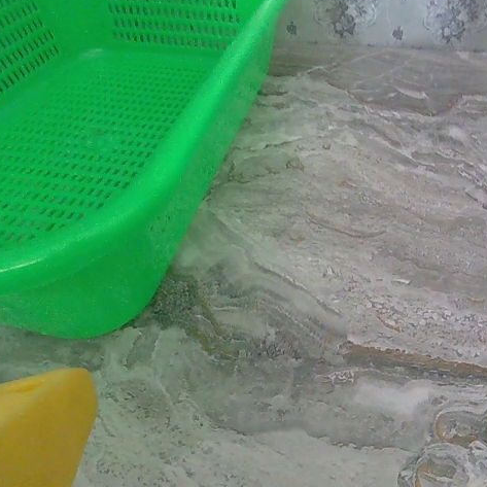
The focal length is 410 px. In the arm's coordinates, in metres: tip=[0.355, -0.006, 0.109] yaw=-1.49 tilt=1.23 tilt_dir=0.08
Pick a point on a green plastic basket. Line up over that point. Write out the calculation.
Green plastic basket: pixel (103, 103)
Where the gripper would land: below the image
Offset right in the image ≈ -0.162 m
Offset up in the image ≈ 0.278 m
Image right, in the arm's axes = (cos(yaw), sin(yaw)) = (cos(-1.49), sin(-1.49)) = (0.081, -0.997)
Image up, in the arm's axes = (-sin(yaw), cos(yaw)) = (0.997, 0.081)
Move = offset right * image right + offset up * image up = -0.162 * (0.081, -0.997) + 0.278 * (0.997, 0.081) = (0.264, 0.184) m
Target = tip + move = (0.355, -0.006) + (0.264, 0.184) = (0.619, 0.178) m
Distance to move = sqrt(0.264^2 + 0.184^2) = 0.322 m
Lined up before the move (within 0.02 m)? 0.322 >= 0.02, so no
